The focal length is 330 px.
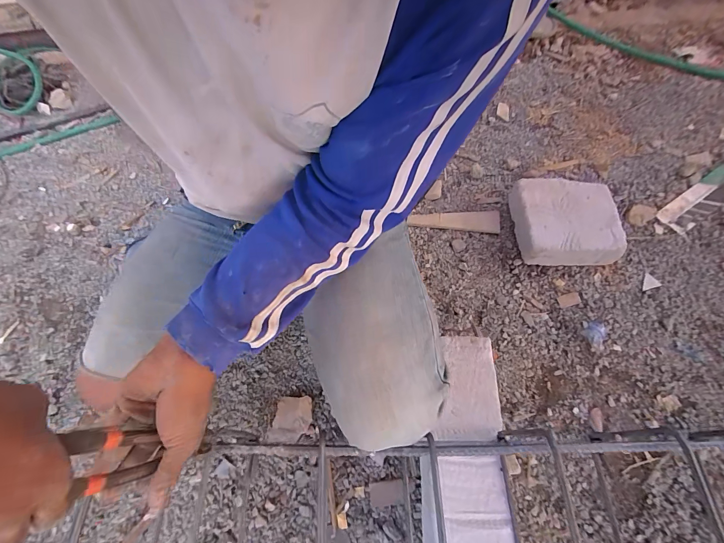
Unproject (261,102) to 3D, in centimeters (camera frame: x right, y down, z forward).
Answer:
(-6.6, -11.0, 21.7)

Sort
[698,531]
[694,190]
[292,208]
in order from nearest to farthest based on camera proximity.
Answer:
1. [292,208]
2. [698,531]
3. [694,190]

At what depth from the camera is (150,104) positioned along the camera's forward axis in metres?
0.234

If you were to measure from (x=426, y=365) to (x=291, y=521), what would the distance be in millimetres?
463

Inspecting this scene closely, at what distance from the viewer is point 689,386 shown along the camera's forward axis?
0.640 m

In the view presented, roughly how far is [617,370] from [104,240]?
1.260 meters

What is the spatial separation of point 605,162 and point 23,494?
1098 mm

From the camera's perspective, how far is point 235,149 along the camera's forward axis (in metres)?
0.307

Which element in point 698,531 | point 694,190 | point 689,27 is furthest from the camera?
point 689,27

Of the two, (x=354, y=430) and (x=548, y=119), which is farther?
(x=548, y=119)

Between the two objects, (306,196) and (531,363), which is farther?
(531,363)

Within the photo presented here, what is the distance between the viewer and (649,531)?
554 millimetres

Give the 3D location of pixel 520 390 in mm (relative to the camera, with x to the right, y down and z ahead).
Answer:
(312, 234, 653)

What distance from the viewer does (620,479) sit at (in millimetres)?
588

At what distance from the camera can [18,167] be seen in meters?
1.085

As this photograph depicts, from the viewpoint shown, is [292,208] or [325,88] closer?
[325,88]

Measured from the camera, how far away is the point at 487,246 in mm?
786

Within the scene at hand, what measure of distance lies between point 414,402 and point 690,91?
1.157 meters

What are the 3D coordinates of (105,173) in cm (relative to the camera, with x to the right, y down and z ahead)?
(-79.1, -30.4, 102.8)

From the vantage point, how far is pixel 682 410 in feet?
2.053

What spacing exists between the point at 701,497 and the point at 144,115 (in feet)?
3.137

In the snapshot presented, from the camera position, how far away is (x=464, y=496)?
1.391ft

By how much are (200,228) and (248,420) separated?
0.397m
